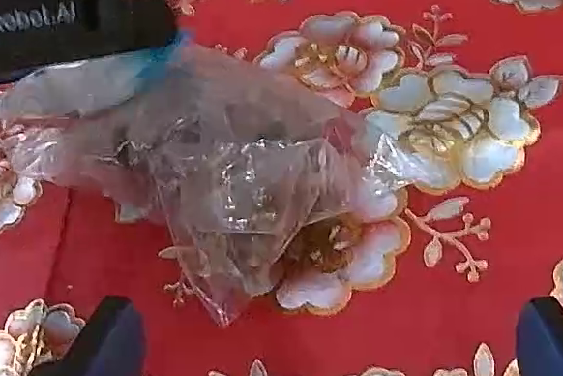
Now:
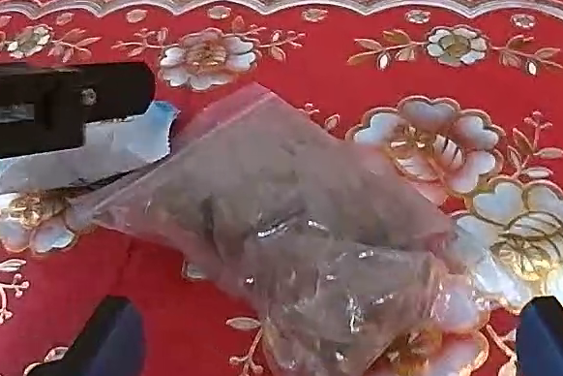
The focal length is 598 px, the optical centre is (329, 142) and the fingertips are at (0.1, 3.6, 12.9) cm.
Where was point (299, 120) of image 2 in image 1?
[198, 54]
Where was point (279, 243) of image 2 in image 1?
[182, 160]
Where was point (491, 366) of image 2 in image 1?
[416, 248]
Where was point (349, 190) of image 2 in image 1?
[247, 104]
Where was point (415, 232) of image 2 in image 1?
[306, 123]
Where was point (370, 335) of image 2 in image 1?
[282, 233]
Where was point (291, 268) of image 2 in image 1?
[203, 188]
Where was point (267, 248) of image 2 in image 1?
[173, 167]
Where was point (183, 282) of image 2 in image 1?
[117, 226]
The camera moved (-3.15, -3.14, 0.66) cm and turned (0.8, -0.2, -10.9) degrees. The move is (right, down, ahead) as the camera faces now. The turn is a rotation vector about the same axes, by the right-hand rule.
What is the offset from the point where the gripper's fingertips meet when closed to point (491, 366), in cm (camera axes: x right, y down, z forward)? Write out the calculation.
Same point in image 1: (416, 248)
Lens distortion: too large to triangulate
Depth by eye: about 17.7 cm
Right of the camera: about 5.2 cm
Down from the camera: about 7.2 cm
Offset = (right, down, depth) - fingertips = (5.2, 7.2, 17.7) - (0.1, 3.6, 12.9) = (5.1, 3.6, 4.8) cm
Between the fingers? no
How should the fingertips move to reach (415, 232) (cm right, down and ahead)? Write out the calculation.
Same point in image 1: (306, 123)
Lens distortion: small
Without the rotation = (306, 123) rotated by (-0.8, 0.2, 10.9) degrees = (311, 128)
Shift in x = 311 - 415 = -104 px
Pixels from centre = 311 - 329 = -18 px
Depth = (focal length * move right - pixels from centre * move ahead) / shift = (598 * (-3.15) - (-18) * 0.66) / (-104) = (-1883.7 - (-11.88)) / (-104) = -1871.82 / (-104) = 18.0 cm
Right of the camera = (x - centre x) * depth / focal length = (415 - 329) * 18.0 / 598 = 2.6 cm
Down from the camera = (y - centre y) * depth / focal length = (232 - 142) * 18.0 / 598 = 2.7 cm
Offset = (right, down, depth) - fingertips = (2.6, 2.7, 18.0) - (0.1, 3.6, 12.9) = (2.5, -0.9, 5.1) cm
Between the fingers? no
